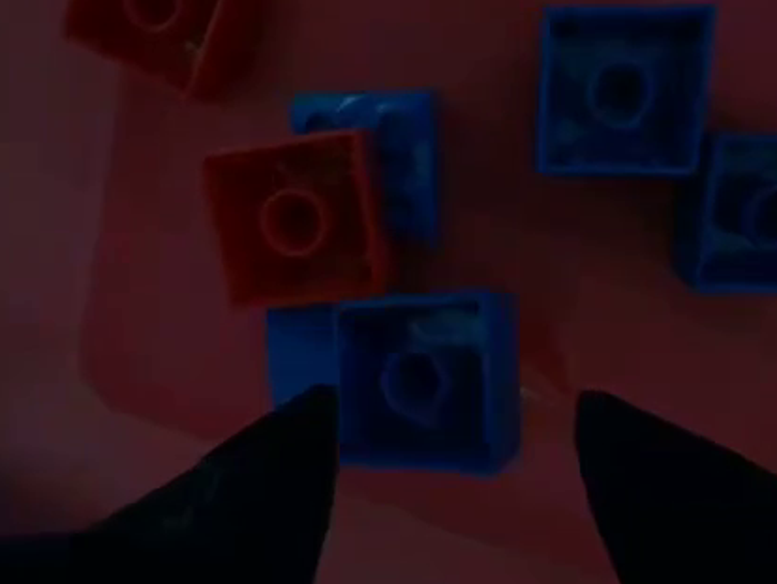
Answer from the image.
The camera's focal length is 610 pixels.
the small blue brick at pixel (627, 55)_width: 31 millimetres.
